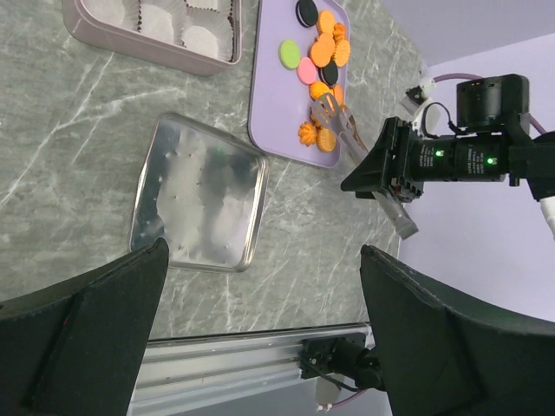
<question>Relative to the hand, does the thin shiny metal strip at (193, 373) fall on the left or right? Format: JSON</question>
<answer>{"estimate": "left"}</answer>
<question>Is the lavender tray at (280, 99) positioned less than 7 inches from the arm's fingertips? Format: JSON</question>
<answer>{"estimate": false}</answer>
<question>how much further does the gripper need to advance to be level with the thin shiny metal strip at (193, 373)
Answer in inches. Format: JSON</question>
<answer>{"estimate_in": 1.5}</answer>
